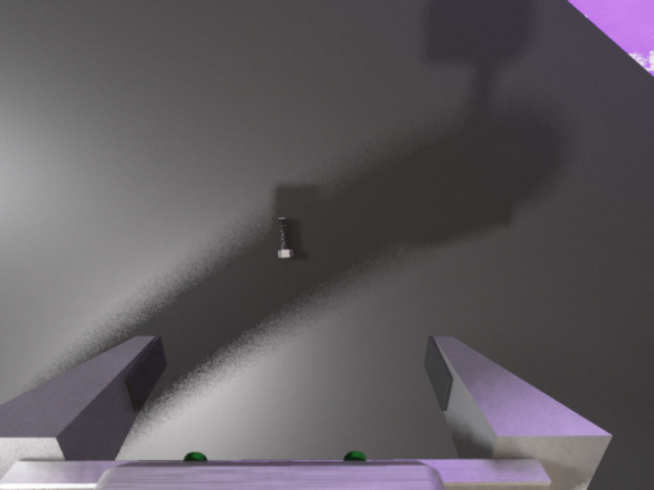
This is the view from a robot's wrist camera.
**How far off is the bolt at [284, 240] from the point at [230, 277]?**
1.8 inches.

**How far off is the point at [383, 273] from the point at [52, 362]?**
9.3 inches.

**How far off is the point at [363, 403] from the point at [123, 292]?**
7.4 inches.

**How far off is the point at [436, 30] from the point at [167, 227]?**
9.3 inches.

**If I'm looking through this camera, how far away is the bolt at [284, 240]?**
8.8 inches.

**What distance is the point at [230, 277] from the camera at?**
9.0 inches.

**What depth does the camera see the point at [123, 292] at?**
8.8 inches.

